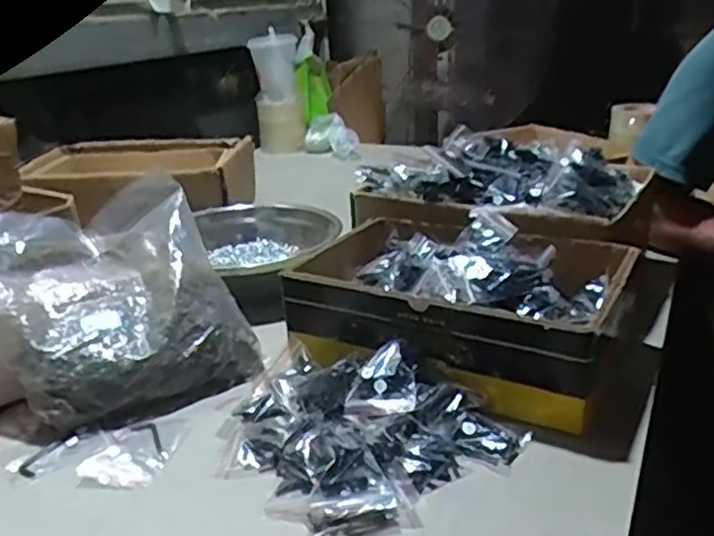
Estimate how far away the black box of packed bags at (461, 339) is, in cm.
70.0
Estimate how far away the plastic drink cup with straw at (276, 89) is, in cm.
165.4
